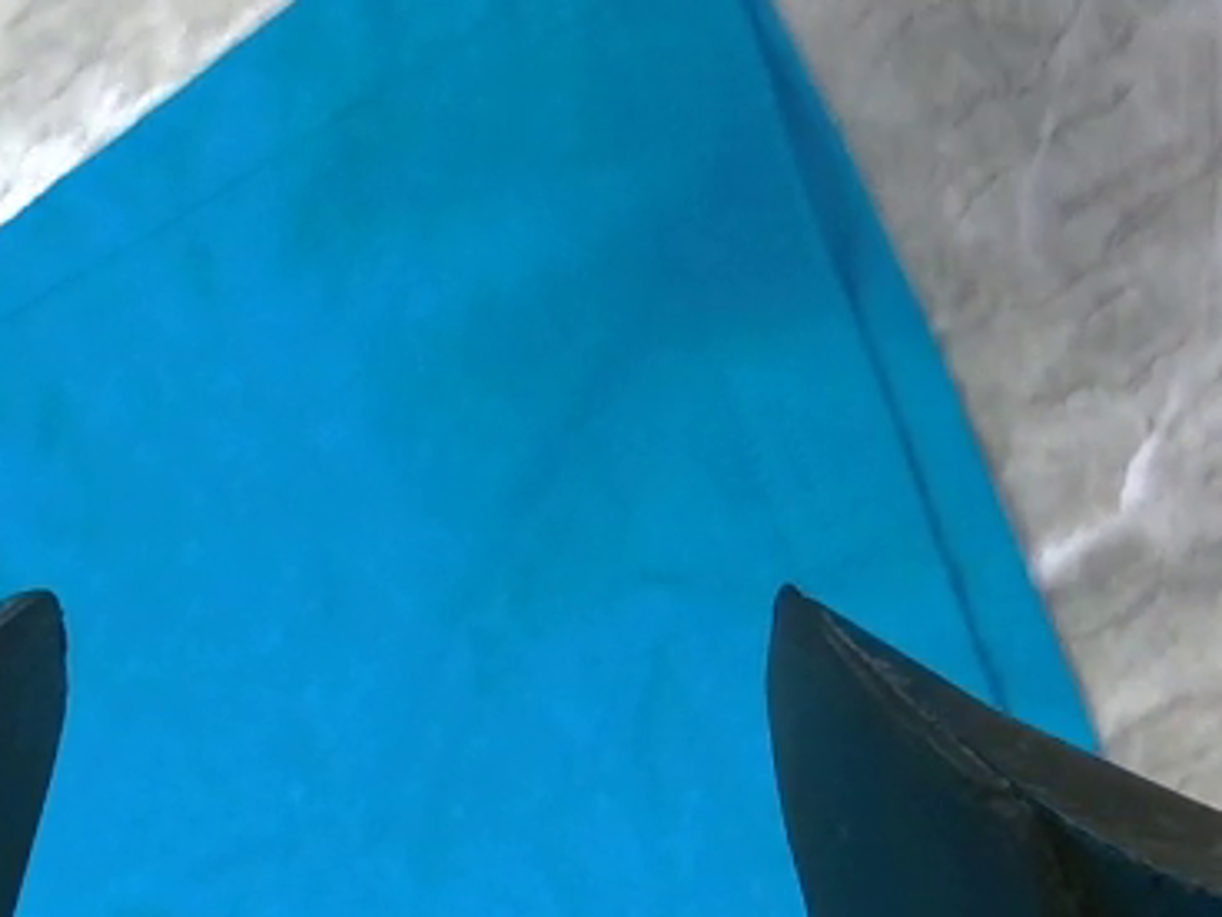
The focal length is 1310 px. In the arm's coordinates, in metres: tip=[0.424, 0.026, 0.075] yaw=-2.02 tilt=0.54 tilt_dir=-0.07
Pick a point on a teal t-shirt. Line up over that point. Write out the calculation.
Teal t-shirt: at (363, 440)
Going straight down, the gripper lands at: (509, 447)
Error right in the image ≈ -0.023 m
Error up in the image ≈ 0.000 m
Image right, in the arm's axes = (cos(yaw), sin(yaw)) = (cos(-2.02), sin(-2.02)) = (-0.434, -0.901)
Image up, in the arm's axes = (-sin(yaw), cos(yaw)) = (0.901, -0.434)
Move = error right * image right + error up * image up = -0.023 * (-0.434, -0.901) + 0.000 * (0.901, -0.434) = (0.010, 0.021) m
New position = tip + move = (0.424, 0.026) + (0.010, 0.021) = (0.434, 0.047) m
Distance to move = sqrt(0.010^2 + 0.021^2) = 0.023 m
Lined up before the move (within 0.02 m)? 0.023 >= 0.02, so no
